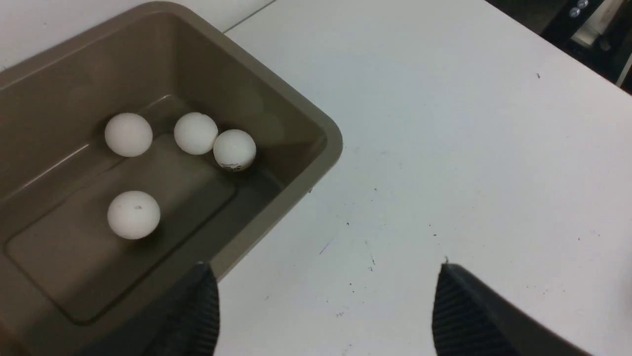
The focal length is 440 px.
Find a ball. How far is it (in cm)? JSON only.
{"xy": [128, 129], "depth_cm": 40.0}
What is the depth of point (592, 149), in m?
0.563
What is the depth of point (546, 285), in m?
0.449
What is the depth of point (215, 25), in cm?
53.1
